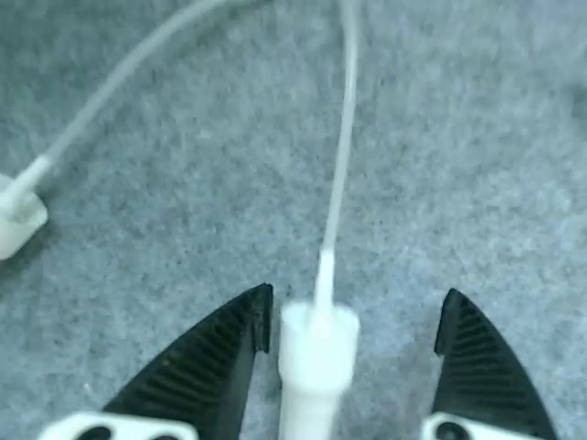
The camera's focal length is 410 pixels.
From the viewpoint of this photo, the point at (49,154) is 13 cm away.
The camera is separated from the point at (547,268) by 12 cm.
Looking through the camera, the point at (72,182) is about 13 cm away.
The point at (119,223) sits 13 cm from the camera.
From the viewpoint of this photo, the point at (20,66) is 13 cm away.
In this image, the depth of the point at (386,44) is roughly 12 cm.
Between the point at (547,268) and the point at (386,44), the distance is 8 cm.
